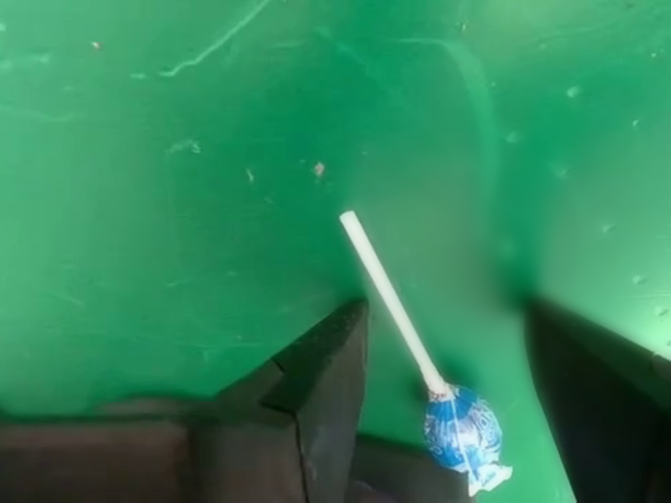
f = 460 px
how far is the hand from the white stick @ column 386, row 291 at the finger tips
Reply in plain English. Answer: From the fingertips, the distance to the white stick @ column 386, row 291 comes to 1.8 centimeters.
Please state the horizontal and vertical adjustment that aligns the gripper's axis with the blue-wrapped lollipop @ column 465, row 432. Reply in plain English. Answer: Getting the TCP in line with the blue-wrapped lollipop @ column 465, row 432 takes 0.6 centimeters to the right and 2.5 centimeters down.
